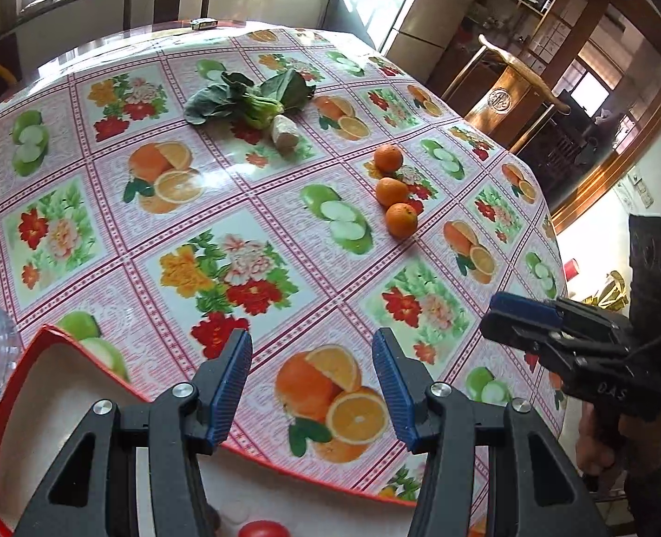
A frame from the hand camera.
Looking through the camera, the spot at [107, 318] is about 15.8 cm away.
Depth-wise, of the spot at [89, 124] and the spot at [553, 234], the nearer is the spot at [89, 124].
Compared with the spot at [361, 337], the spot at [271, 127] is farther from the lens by 5.8 cm.
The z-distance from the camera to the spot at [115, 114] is 20.9 cm.
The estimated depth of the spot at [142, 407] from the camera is 6.8 cm.
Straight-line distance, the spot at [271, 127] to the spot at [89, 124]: 20.8 cm.
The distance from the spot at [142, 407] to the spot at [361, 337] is 17.7 cm.
